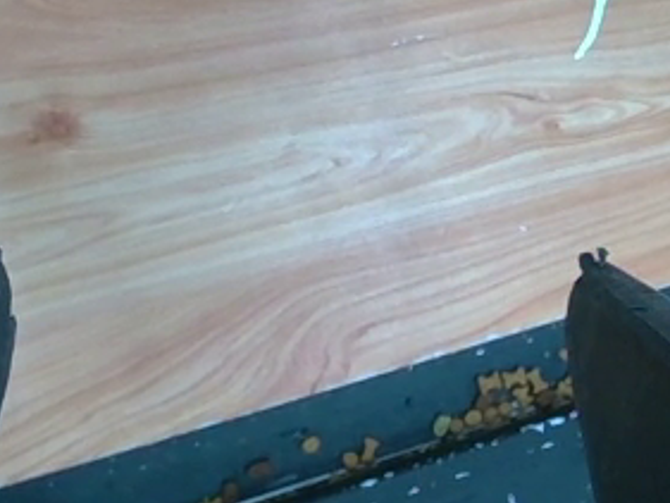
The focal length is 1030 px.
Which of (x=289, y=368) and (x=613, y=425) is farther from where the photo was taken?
(x=289, y=368)

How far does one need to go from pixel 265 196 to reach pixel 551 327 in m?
0.137

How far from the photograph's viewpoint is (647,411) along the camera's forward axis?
4.68 inches

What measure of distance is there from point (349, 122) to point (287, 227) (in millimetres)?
45

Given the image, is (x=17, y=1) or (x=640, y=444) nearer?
(x=640, y=444)

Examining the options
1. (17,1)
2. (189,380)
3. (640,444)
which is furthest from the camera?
(189,380)

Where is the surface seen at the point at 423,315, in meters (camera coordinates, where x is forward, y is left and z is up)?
(0.392, -0.032, -0.023)

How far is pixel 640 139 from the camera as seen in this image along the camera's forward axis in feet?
1.347

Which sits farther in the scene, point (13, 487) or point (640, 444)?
point (13, 487)

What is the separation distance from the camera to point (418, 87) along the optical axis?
382mm

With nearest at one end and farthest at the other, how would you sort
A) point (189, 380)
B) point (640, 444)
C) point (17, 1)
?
point (640, 444) < point (17, 1) < point (189, 380)

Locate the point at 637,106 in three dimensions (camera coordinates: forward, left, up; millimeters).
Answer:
(409, -119, 58)

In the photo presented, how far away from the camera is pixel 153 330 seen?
364 mm

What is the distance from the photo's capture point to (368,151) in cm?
37.9

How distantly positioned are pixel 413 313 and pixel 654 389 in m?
0.275

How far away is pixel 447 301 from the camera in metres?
0.394

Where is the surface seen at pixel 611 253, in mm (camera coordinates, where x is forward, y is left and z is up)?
(412, -108, 0)

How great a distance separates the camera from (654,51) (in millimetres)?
409

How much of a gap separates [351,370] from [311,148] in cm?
8.3

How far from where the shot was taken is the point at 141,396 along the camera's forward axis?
36.5cm

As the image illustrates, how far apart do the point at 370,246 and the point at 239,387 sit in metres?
0.070

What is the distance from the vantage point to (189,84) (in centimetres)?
35.8

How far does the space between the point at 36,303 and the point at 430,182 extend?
0.488ft
